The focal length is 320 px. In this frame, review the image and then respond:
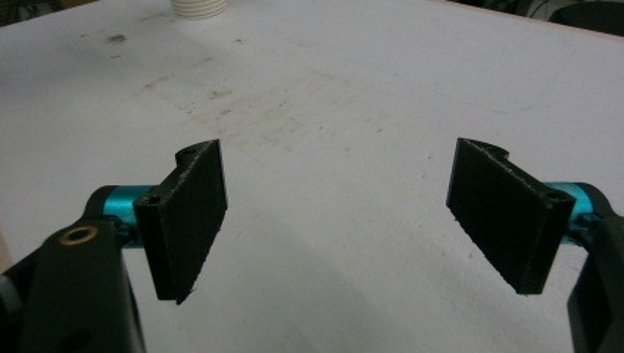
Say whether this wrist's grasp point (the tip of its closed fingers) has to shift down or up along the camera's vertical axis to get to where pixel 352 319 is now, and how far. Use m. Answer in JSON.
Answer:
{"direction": "down", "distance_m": 0.059}

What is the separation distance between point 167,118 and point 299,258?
0.570 ft

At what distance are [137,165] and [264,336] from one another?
0.154m

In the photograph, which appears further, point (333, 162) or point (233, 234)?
point (333, 162)

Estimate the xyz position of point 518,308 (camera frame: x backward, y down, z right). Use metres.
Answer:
(-0.146, 0.061, 0.095)

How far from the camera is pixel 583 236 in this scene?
0.244 feet

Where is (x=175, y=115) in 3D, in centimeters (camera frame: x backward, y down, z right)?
(-26.7, -5.1, -11.4)

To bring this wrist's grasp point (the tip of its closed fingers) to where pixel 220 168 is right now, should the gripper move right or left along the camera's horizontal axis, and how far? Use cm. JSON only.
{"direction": "left", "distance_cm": 4.1}

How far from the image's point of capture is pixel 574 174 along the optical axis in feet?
0.661

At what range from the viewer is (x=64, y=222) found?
193mm

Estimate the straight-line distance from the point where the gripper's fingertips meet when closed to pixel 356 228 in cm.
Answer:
7.3

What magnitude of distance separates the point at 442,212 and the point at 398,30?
262 mm

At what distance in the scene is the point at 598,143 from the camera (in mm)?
220

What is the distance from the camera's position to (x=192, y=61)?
336mm

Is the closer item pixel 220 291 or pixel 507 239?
pixel 507 239

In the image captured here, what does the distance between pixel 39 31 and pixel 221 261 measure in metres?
0.458

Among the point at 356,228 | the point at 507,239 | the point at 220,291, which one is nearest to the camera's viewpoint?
the point at 507,239

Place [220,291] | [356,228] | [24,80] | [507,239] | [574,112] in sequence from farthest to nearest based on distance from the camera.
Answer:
[24,80] → [574,112] → [356,228] → [220,291] → [507,239]

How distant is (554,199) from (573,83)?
278 mm

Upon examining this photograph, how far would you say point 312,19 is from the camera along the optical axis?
0.401 metres

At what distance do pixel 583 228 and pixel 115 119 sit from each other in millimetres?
305

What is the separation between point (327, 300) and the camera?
6.01 inches

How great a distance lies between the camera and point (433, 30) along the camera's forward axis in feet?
1.190

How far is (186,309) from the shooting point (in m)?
0.153

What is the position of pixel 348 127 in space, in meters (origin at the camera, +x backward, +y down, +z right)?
(-0.245, -0.037, 0.028)

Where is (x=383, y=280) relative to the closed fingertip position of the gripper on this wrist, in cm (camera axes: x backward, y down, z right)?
(-4.6, 4.5, 2.7)
